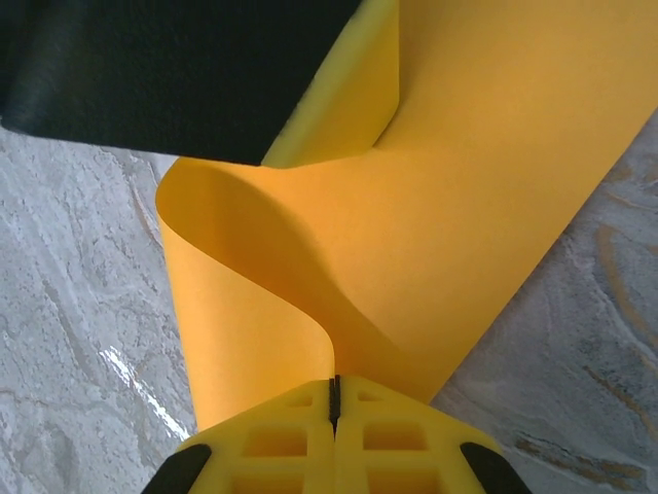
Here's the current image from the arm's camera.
For this image, determine the depth of the spot at pixel (166, 363). I need it in centimetres. A rough figure will do. Format: JSON -> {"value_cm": 13}
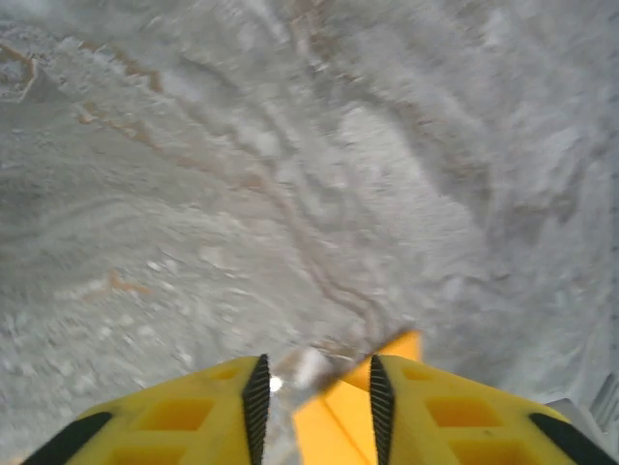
For this image, determine the depth of the spot at pixel (399, 345). I need it in centimetres. A rough figure will do. Format: JSON -> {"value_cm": 22}
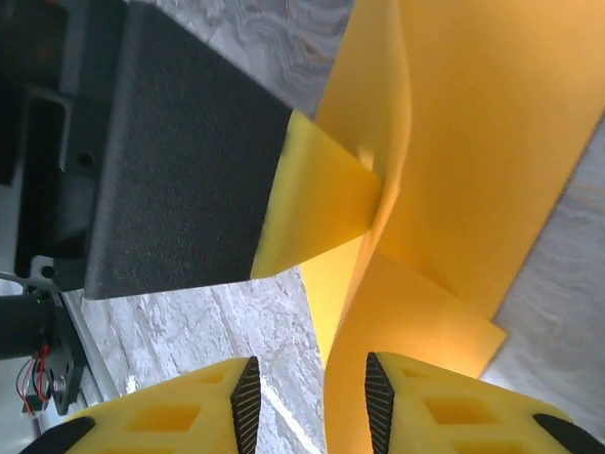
For this image, determine the depth of the spot at pixel (160, 84). I need it in centimetres. A rough figure will do. Format: JSON -> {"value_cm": 7}
